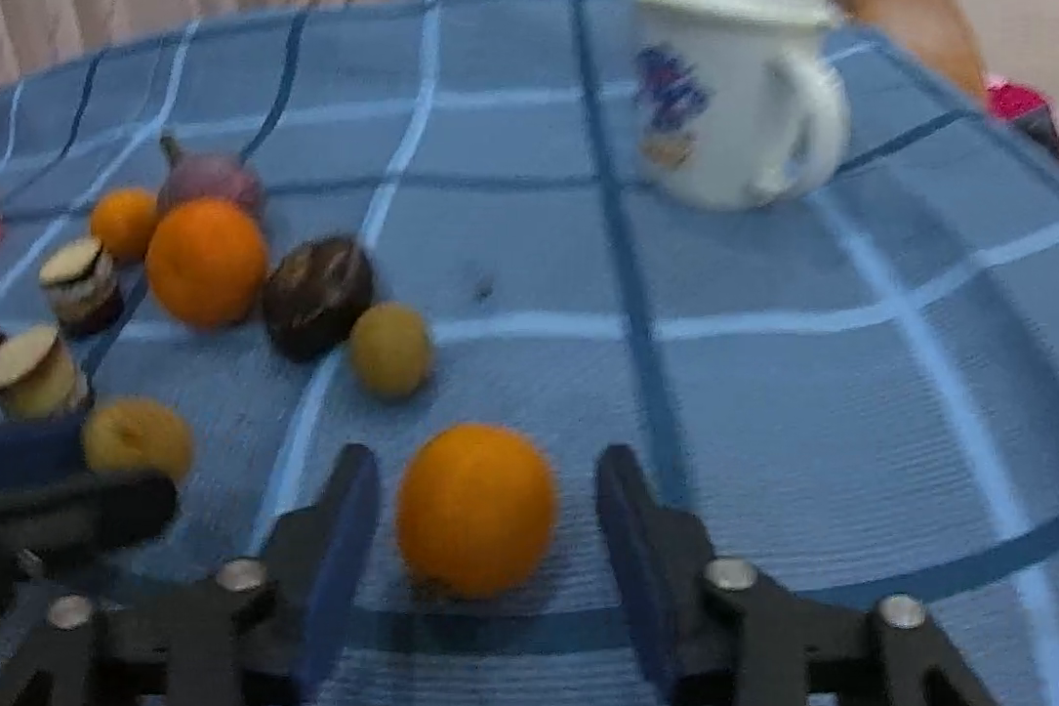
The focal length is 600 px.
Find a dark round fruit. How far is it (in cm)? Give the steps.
Location: (318, 288)
Opposite edges: (266, 328), (370, 262)
Apparent size = sqrt((370 - 266)^2 + (328 - 262)^2) = 123 px
Physical size: about 4.1 cm
Distance from the camera = focal length * physical size / apparent size = 600 * 4.1 / 123 = 20.0 cm
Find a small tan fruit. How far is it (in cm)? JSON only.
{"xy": [129, 434], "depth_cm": 11.6}
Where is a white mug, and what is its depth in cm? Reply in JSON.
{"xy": [742, 107], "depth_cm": 22.1}
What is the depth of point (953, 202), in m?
0.193
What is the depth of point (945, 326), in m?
0.165
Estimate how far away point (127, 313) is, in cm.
22.2
